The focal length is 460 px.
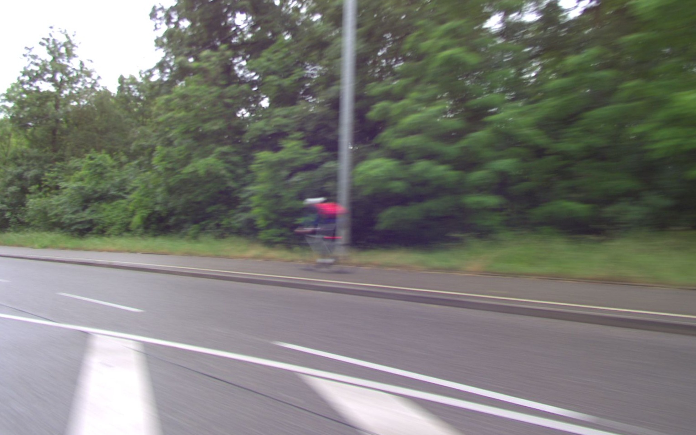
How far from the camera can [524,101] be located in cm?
1164

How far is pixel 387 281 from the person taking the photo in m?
9.21

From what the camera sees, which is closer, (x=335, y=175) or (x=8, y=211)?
(x=335, y=175)

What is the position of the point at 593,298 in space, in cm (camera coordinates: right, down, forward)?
(363, 117, 719)

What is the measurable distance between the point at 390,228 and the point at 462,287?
12.6 feet

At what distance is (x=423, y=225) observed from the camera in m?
13.6

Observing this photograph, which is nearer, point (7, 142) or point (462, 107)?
point (462, 107)

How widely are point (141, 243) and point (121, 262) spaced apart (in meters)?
4.98

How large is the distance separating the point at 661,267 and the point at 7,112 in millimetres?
49193

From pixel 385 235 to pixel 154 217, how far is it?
41.5 feet

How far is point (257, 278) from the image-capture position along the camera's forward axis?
9885mm

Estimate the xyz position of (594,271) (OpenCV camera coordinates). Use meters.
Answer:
(4.59, 0.98, 9.05)

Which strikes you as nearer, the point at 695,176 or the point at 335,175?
the point at 695,176

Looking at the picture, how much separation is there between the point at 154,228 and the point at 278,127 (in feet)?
29.0

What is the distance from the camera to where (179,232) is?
2033 cm

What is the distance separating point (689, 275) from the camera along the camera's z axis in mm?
8365

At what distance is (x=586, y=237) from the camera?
12.1 meters

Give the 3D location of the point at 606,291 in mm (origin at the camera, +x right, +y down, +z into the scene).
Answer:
(4248, 1183, 7994)

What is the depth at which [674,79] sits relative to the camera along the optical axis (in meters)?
9.78

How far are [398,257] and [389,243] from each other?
380cm

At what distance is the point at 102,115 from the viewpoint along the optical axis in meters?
32.6

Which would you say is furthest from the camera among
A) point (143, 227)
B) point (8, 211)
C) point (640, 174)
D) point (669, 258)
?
point (8, 211)

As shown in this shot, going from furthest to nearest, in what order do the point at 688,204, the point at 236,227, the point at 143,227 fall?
the point at 143,227
the point at 236,227
the point at 688,204
